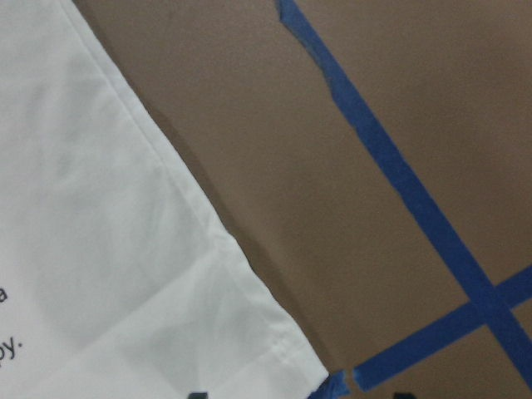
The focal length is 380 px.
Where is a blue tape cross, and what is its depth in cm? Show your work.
Location: (495, 313)
Opposite edges: (400, 197), (422, 183)
Span in the image = sqrt((422 - 400)**2 + (197 - 183)**2) = 26 px
True span ~ 1.0 cm
Distance = focal length * true span / span in the image = 380 * 1.0 / 26 = 14.6 cm
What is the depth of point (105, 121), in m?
0.176
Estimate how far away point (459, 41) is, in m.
0.152
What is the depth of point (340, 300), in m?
0.156
